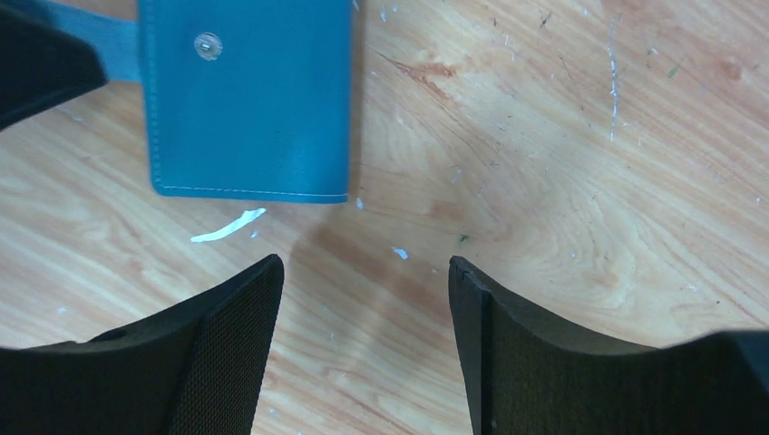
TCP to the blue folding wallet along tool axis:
0.045 m
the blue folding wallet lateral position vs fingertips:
left: 0.043 m
